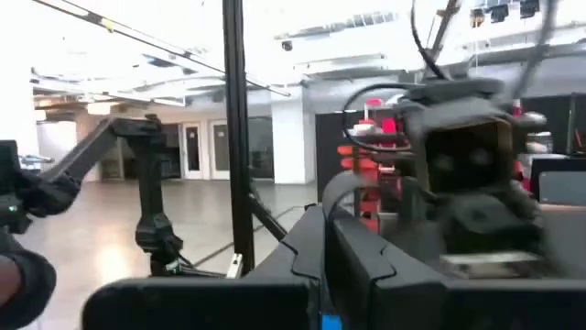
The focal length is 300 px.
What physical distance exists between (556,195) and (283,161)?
3941 mm

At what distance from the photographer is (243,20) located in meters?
0.596

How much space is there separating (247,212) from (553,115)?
4.209 m

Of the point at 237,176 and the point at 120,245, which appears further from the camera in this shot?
the point at 120,245

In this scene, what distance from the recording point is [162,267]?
70.9 cm

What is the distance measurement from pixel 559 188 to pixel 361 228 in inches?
84.84

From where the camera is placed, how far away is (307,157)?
16.904ft

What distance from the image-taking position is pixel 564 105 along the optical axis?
10.968ft

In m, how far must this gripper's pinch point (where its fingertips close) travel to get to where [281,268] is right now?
0.050

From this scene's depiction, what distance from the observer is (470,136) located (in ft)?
0.547

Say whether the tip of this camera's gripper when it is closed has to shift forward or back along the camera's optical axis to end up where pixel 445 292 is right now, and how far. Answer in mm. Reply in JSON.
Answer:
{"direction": "back", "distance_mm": 74}

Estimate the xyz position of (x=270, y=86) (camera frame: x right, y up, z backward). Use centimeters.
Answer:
(-41.5, 137.8, -511.4)

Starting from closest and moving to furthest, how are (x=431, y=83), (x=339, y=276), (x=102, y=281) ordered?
(x=339, y=276) → (x=431, y=83) → (x=102, y=281)

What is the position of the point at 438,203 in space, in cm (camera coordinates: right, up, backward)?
(8.6, -2.2, -17.5)

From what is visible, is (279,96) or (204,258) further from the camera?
(279,96)

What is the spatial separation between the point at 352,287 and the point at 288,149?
5105mm

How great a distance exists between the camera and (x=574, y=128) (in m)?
3.312

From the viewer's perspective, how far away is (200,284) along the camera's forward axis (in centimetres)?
3.4

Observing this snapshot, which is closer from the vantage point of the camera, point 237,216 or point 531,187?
point 237,216

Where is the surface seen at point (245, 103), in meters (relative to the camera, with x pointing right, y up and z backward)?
(-0.101, 0.131, -0.612)

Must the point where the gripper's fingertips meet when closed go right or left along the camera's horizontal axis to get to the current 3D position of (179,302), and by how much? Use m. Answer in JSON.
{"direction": "left", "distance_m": 0.024}

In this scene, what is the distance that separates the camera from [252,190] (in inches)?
24.26

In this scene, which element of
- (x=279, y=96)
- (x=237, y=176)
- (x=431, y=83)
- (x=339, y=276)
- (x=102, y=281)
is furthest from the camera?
(x=279, y=96)

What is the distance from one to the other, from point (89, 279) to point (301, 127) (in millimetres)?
3572

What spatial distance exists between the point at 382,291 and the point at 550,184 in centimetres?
217.3

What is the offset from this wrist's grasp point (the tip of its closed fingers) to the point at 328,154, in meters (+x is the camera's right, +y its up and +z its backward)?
(0.416, 0.165, -3.621)

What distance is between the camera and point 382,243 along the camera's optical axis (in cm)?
7.3
